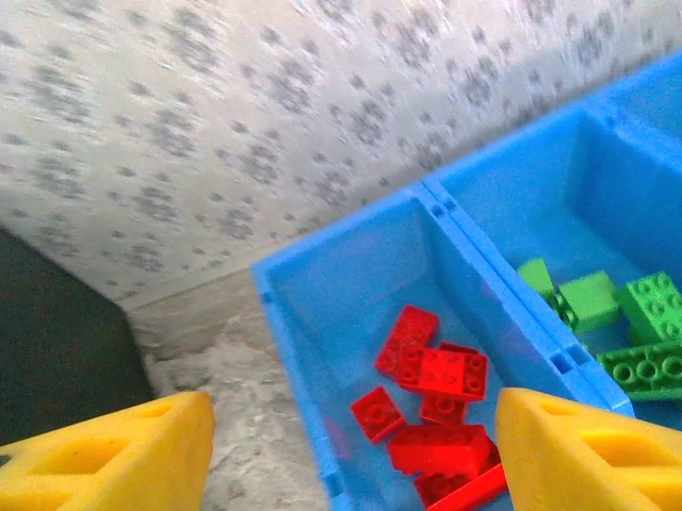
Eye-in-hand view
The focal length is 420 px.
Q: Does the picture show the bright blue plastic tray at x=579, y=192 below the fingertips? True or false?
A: False.
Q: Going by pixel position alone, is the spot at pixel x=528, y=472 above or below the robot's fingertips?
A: Below.
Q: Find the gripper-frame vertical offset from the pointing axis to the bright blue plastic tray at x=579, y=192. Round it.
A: Down: 4 centimeters.
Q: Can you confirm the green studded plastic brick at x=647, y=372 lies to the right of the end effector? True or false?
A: True.
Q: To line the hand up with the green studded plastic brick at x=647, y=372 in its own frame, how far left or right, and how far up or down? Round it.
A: Right: 20 centimeters, then down: 12 centimeters.
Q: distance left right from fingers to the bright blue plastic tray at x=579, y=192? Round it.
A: Right: 21 centimeters.
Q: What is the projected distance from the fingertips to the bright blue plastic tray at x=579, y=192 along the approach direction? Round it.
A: About 30 centimeters.
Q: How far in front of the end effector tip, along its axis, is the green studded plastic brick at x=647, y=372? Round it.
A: About 16 centimeters.
